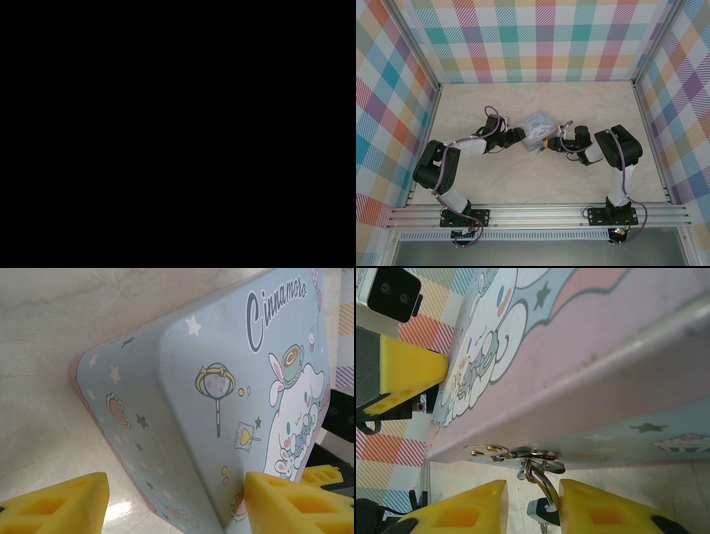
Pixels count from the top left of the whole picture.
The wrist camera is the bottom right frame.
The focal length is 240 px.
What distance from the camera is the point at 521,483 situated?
0.182 metres

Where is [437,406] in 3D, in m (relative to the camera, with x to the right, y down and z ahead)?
(-0.058, 0.004, 0.145)

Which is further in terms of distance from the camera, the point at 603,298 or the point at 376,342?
the point at 376,342

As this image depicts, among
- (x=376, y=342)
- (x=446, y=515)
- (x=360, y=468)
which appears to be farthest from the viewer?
(x=360, y=468)

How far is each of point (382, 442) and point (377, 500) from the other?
0.613ft

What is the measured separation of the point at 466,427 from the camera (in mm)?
70

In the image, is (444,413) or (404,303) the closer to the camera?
(444,413)

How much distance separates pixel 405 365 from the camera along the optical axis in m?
0.140

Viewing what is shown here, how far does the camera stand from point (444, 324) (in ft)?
2.119

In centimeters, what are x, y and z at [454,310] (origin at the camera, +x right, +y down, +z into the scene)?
(-21.3, -24.7, 64.8)

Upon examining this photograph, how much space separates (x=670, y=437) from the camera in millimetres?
53

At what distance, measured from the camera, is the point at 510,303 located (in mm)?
64

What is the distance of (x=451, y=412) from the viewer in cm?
9.6

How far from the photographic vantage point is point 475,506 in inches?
2.81

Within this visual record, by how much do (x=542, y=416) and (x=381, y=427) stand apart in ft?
2.445

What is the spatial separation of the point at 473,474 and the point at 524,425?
0.257m

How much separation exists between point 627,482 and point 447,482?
0.349m

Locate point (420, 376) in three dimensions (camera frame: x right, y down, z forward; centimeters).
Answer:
(-6.8, -1.5, 14.4)

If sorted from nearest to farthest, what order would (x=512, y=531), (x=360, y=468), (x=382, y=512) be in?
(x=512, y=531) → (x=382, y=512) → (x=360, y=468)

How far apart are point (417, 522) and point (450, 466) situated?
1.185 feet

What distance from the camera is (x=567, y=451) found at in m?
0.078

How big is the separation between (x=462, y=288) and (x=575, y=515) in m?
0.696

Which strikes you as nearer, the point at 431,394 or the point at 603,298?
the point at 603,298
